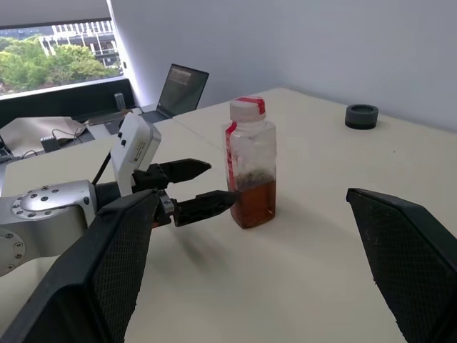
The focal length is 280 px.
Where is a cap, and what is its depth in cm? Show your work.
Pixel: (246, 108)
Edge pixels: (230, 109), (264, 109)
Span in pixels = 264 − 230 = 34 px
Real span ≈ 3.6 cm
Distance = focal length × real span ÷ span in pixels = 280 × 3.6 ÷ 34 = 29.6 cm
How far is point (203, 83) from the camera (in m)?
0.860
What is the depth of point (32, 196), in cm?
25.6
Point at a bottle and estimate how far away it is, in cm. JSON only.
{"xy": [250, 139], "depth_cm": 30.5}
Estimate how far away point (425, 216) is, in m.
0.072
